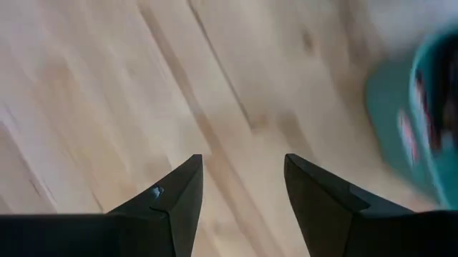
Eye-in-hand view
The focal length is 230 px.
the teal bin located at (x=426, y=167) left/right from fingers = 4.6in right
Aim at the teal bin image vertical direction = down
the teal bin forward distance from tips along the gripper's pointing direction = 1.3in
